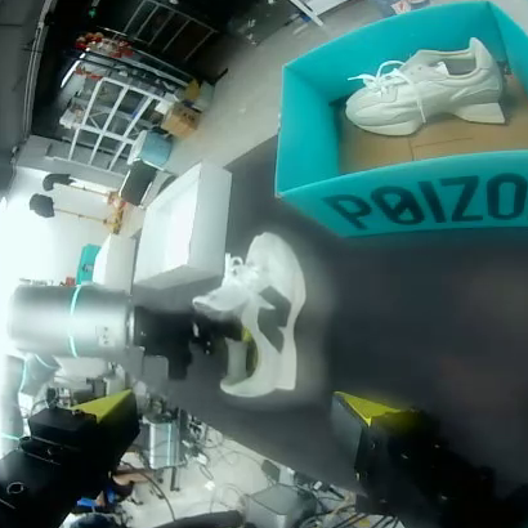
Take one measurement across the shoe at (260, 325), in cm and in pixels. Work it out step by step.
True size ≈ 23.2 cm
Edges: (238, 259), (281, 387)
Size in the image = √((281 − 238)² + (387 − 259)²) = 135 px
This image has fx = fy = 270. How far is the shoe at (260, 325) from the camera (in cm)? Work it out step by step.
Distance = focal length × true size ÷ size in the image = 270 × 23.2 ÷ 135 = 46.4 cm
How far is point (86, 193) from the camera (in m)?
4.047
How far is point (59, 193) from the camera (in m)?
3.747
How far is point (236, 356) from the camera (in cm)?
43.8
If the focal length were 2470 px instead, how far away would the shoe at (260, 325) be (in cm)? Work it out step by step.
Distance = focal length × true size ÷ size in the image = 2470 × 23.2 ÷ 135 = 424.5 cm
